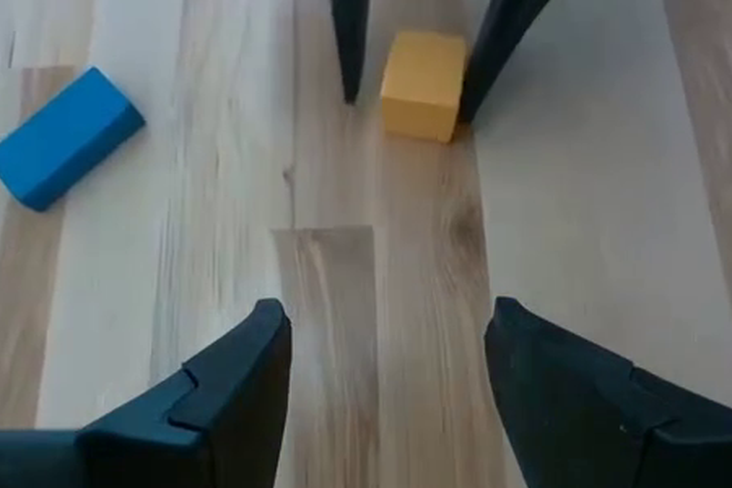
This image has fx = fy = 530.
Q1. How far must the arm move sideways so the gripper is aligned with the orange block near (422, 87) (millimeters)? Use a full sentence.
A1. The arm's lateral step to align the jaws with the orange block near (422, 87) is 21 millimeters to the right.

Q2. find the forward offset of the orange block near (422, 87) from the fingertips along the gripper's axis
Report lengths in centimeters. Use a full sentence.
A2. The gripper's remaining advance to be level with the orange block near (422, 87) is 10.6 centimeters.

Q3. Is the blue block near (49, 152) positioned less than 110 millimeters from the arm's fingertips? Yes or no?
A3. No

